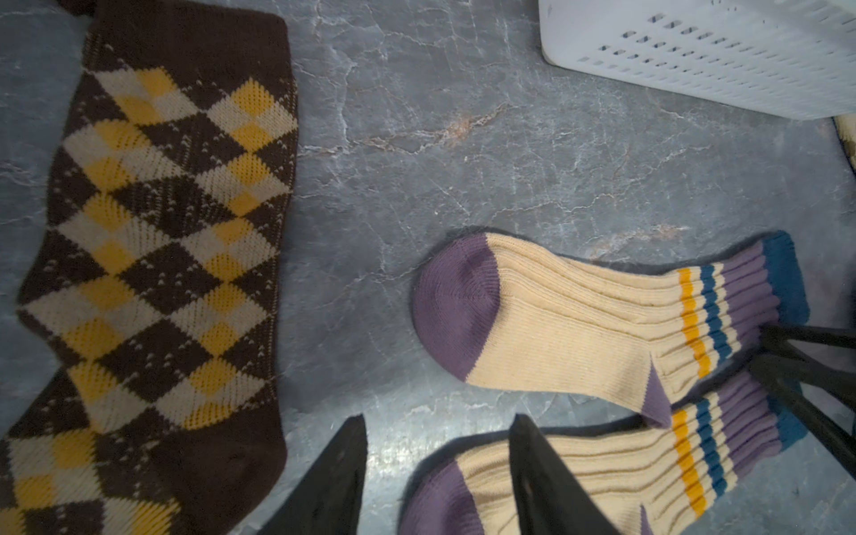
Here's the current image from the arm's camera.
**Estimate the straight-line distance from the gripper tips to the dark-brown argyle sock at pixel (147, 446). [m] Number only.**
0.108

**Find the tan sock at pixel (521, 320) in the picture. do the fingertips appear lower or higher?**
lower

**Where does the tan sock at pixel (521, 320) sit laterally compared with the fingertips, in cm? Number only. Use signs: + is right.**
+4.8

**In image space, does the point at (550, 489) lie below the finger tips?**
yes

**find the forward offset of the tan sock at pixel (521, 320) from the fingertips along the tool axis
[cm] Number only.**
6.8

